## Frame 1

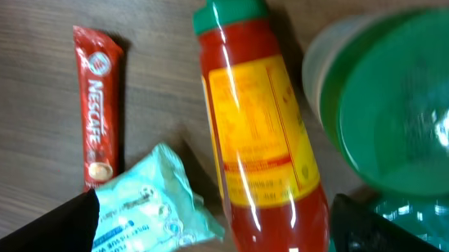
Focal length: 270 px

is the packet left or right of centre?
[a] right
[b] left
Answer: b
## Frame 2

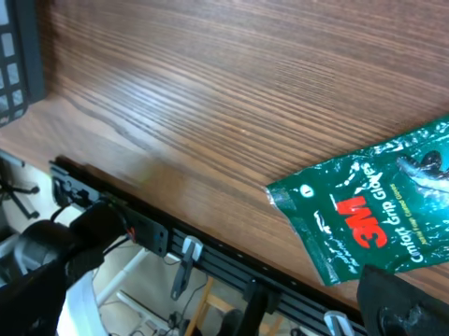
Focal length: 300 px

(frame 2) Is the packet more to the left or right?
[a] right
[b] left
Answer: a
